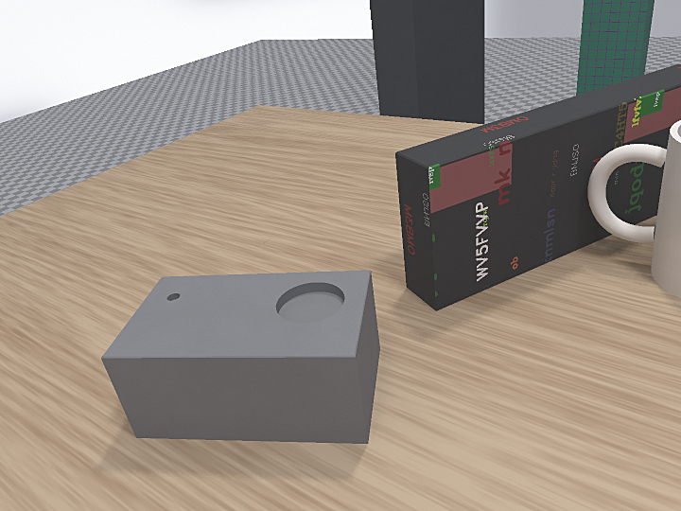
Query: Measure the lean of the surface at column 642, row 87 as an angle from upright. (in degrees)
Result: Around 90 degrees.
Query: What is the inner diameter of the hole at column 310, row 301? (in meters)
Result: Around 0.033 metres.
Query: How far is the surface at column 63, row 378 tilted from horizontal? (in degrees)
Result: Around 0 degrees.
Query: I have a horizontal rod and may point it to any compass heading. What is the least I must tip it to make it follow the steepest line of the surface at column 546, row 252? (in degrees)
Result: Around 90 degrees.
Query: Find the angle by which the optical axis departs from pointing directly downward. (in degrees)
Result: Around 60 degrees.
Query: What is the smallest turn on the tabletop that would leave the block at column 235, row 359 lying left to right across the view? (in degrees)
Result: Around 8 degrees.
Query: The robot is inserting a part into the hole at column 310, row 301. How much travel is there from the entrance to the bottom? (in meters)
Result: Around 0.006 metres.
